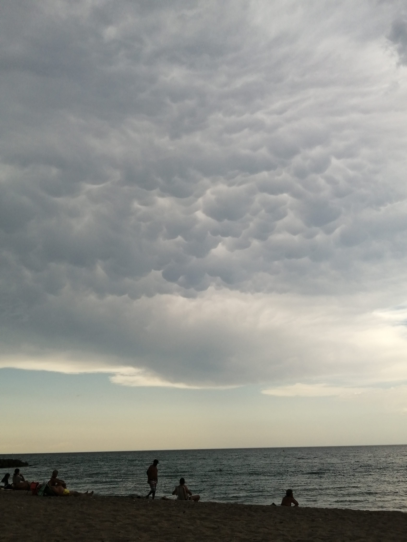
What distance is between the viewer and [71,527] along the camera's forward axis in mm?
11984

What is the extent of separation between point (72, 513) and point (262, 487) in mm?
31176

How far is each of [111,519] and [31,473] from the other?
65.5 metres

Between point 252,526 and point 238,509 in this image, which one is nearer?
point 252,526

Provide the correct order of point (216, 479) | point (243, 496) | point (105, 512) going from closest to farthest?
1. point (105, 512)
2. point (243, 496)
3. point (216, 479)

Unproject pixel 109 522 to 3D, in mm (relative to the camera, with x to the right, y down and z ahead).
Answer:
(-2811, 7492, 12977)

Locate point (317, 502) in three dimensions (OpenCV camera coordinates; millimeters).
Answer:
(7855, 16049, 30109)

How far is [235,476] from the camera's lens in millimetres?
55812

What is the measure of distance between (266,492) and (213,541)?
94.4ft

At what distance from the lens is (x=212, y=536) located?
38.4 feet

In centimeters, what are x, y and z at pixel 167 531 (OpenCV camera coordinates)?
(-100, 722, 1209)

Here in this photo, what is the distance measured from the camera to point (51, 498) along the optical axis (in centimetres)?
1873

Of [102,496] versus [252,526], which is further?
[102,496]

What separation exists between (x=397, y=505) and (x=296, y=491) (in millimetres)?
10682

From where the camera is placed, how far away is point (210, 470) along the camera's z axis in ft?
233

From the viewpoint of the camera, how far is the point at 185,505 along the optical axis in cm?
1784

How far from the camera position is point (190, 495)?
68.8 ft

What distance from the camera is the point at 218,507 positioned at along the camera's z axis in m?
18.0

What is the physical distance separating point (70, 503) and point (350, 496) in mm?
25043

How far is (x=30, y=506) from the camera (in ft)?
52.0

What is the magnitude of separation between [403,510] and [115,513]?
64.1 ft

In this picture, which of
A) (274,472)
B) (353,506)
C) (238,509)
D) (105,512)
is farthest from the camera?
(274,472)

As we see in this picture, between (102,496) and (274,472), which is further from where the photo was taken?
(274,472)
